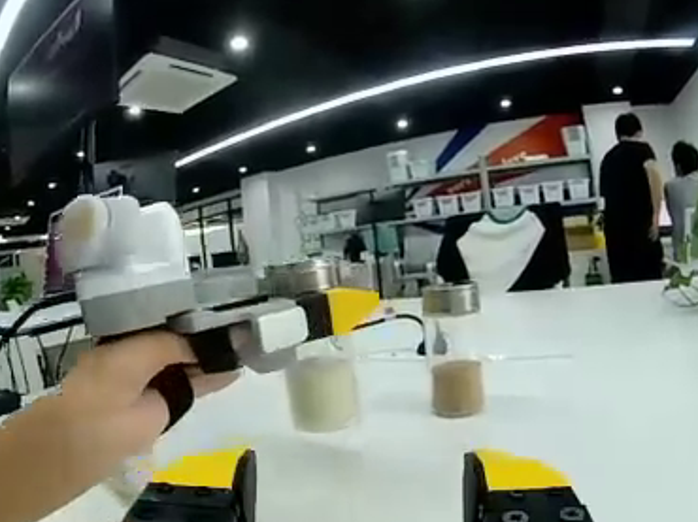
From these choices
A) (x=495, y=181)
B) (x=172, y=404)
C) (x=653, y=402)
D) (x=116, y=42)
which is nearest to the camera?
(x=172, y=404)

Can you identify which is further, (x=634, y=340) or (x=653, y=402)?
(x=634, y=340)

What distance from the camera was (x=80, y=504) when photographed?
0.691ft

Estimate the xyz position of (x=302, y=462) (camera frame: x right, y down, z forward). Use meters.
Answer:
(-0.038, 0.163, 0.292)

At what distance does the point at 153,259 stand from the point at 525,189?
502.9cm

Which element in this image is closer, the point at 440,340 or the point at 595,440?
the point at 595,440

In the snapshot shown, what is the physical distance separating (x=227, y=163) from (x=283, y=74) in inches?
92.52

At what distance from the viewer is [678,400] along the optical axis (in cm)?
25.4

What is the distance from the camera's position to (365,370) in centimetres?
53.1

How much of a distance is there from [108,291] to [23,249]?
21.477 feet

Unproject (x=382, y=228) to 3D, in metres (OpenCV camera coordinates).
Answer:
(0.339, -0.332, 4.096)

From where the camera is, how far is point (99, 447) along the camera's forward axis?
14.9 centimetres

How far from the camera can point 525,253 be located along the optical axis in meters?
1.109

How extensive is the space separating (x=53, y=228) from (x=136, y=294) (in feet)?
3.124

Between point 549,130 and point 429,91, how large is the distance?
1676 mm

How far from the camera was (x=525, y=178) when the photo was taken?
463.2cm

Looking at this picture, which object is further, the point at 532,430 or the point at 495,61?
the point at 495,61

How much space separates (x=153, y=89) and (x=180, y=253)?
3.509 m

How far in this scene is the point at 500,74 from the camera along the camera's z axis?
4131mm

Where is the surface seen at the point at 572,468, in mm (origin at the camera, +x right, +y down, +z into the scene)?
(154, 142, 216)

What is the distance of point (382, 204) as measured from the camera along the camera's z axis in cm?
407.1

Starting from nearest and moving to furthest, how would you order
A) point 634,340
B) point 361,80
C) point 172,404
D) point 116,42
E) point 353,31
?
point 172,404, point 634,340, point 116,42, point 353,31, point 361,80

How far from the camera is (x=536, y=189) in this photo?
14.743 ft
